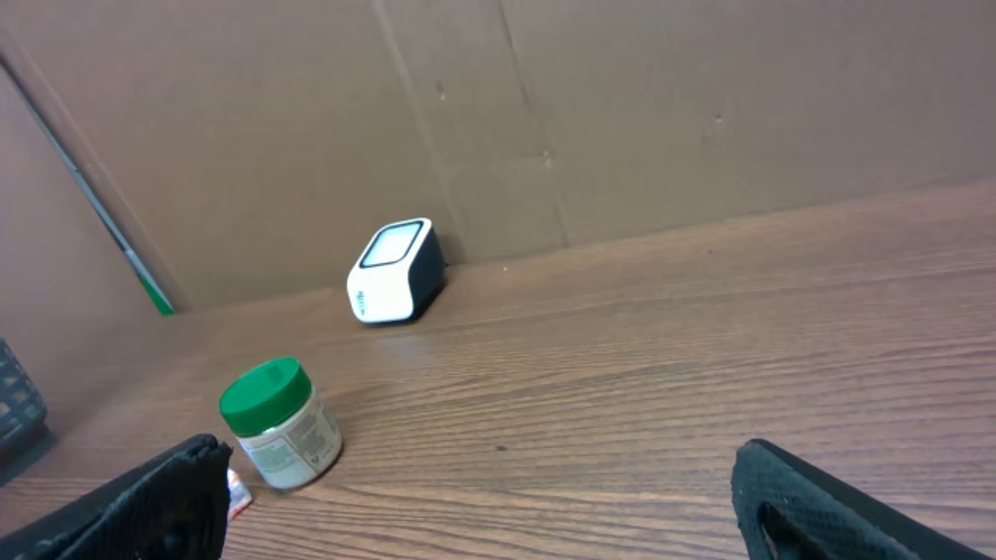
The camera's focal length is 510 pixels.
How far does the jar seen at (282, 422) extend at its longest? Round it. Answer in a sentence.
Answer: Measured end to end, the jar seen at (282, 422) is approximately 10cm.
What's nearer the camera in this picture, the jar seen at (282, 422) or the grey basket seen at (25, 427)? Answer in a sentence.
Answer: From the camera's viewpoint, the closer of the jar seen at (282, 422) and the grey basket seen at (25, 427) is the jar.
